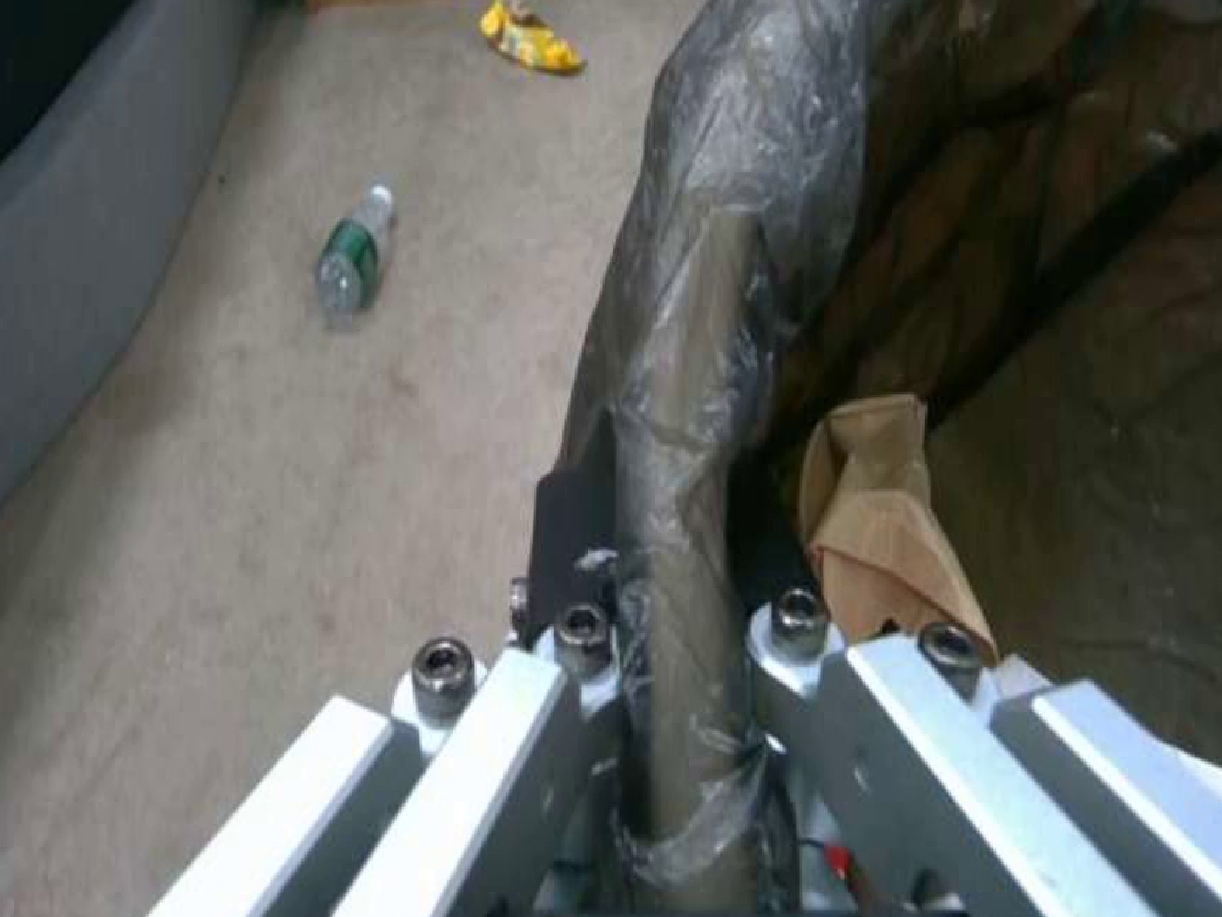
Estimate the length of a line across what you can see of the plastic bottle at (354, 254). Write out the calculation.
Physical size: about 6.4 cm
Edges: (325, 247), (382, 261)
Size in the image = sqrt((382 - 325)^2 + (261 - 247)^2) = 59 px
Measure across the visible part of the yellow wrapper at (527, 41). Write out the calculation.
Physical size: about 15.9 cm
Edges: (490, 7), (561, 72)
Size in the image = sqrt((561 - 490)^2 + (72 - 7)^2) = 96 px
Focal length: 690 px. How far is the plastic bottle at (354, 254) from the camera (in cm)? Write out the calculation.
Distance = focal length * physical size / size in the image = 690 * 6.4 / 59 = 74.8 cm
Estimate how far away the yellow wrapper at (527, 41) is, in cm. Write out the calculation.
Distance = focal length * physical size / size in the image = 690 * 15.9 / 96 = 114.3 cm
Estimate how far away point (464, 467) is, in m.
0.673
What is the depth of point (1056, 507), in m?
0.234
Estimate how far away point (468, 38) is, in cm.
114.6
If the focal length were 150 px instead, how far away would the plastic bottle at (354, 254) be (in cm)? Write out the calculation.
Distance = focal length * physical size / size in the image = 150 * 6.4 / 59 = 16.3 cm
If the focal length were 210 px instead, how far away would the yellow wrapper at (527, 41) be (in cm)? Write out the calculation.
Distance = focal length * physical size / size in the image = 210 * 15.9 / 96 = 34.8 cm
